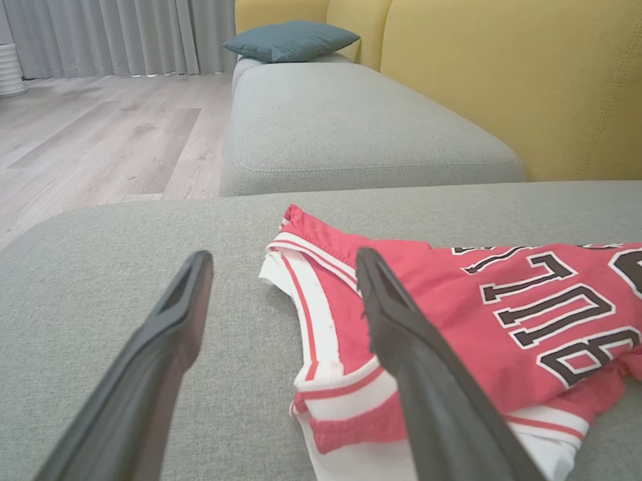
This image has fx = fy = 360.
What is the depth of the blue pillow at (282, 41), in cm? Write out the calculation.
Real size ≈ 63.9 cm
Edges: (224, 43), (359, 39)
Size in the image = √((359 - 224)² + (43 - 39)²) = 135 px
Distance = focal length × real size / size in the image = 360 × 63.9 / 135 = 170.4 cm
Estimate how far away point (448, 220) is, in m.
0.369
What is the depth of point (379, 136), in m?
0.670
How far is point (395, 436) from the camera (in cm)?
16.5
